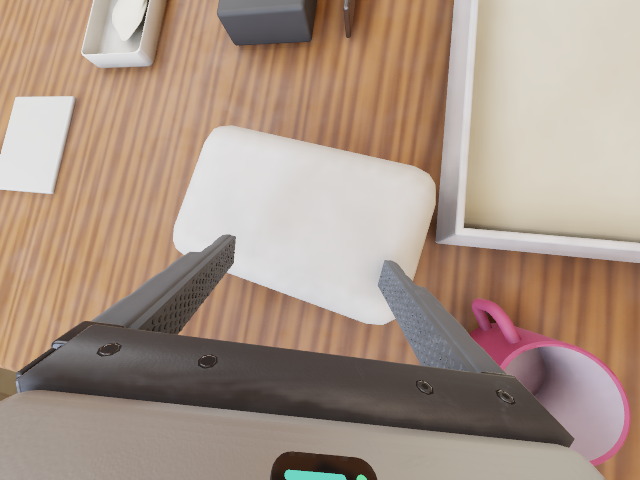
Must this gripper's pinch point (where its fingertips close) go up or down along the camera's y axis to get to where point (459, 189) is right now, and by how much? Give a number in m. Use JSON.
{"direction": "up", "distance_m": 0.067}

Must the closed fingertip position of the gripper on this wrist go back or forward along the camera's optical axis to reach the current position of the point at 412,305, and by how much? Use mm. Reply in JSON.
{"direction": "back", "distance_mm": 59}

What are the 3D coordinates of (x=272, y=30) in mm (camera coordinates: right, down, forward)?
(-69, -306, 370)

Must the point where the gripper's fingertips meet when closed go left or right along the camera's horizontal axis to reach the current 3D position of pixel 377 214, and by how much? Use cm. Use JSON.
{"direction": "right", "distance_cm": 6.0}

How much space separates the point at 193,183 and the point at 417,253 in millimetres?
235

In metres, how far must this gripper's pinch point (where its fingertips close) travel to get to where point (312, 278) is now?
0.028

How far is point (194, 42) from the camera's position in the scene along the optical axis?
0.425 meters

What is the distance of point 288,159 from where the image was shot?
0.247 m

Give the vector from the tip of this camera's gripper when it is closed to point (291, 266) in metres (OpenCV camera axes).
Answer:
(-0.018, 0.007, 0.026)

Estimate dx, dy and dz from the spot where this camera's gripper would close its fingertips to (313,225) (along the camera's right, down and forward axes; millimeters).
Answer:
(3, -31, 27)

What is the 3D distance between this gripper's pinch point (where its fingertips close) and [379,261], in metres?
0.061

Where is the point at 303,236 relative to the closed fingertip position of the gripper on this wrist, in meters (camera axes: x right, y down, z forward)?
(-0.007, -0.021, 0.027)

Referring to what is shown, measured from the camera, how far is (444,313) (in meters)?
0.136

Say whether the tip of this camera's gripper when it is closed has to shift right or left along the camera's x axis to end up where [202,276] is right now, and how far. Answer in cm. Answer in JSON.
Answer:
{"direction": "left", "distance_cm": 5.6}

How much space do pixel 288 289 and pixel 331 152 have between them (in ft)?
0.455

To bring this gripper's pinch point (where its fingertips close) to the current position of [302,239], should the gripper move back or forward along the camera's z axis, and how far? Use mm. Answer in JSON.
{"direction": "forward", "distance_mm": 27}

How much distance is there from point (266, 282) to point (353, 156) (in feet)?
0.487

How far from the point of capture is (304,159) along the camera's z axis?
0.245 m

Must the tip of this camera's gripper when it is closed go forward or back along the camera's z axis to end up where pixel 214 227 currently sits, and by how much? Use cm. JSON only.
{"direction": "forward", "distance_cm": 4.5}

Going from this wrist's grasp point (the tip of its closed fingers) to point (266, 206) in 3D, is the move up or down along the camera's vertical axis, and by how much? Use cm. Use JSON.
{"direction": "up", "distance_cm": 5.0}
